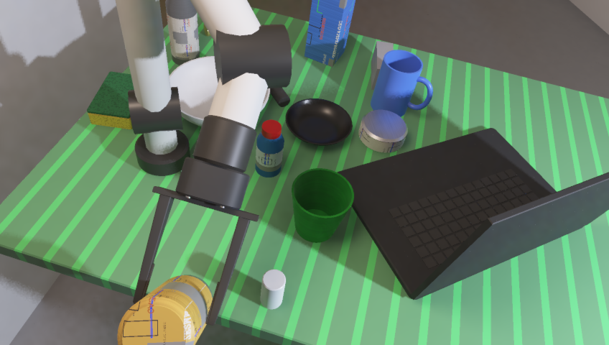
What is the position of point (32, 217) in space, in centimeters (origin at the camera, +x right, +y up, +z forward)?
(-38.8, -6.4, 65.0)

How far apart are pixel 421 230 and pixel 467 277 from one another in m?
0.093

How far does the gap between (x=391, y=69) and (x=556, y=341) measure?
1.618 ft

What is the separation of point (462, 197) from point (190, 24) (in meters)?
0.579

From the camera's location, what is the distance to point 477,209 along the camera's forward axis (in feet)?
2.433

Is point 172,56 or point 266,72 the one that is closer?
point 266,72

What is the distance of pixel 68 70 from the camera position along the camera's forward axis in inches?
42.20

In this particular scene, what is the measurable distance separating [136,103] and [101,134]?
0.173 m

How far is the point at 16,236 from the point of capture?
2.062 feet

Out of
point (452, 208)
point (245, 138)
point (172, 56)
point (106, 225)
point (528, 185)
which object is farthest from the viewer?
point (172, 56)

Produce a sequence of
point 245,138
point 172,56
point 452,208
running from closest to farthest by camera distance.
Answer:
point 245,138 < point 452,208 < point 172,56

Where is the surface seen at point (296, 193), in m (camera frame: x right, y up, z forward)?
(-0.012, -0.031, 0.659)

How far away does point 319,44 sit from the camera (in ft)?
3.098

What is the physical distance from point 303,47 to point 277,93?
20.1cm

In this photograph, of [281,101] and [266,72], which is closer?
[266,72]

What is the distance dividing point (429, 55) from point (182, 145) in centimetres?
61.8

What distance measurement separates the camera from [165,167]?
70.9 centimetres

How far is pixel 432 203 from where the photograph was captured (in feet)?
2.426

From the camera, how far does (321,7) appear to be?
0.887 m

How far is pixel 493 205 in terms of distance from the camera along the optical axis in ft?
2.467

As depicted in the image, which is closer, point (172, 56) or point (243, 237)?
point (243, 237)

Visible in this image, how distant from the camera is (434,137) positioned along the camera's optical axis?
2.830 ft

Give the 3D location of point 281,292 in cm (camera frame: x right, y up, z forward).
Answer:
(-2.9, -15.1, 57.5)
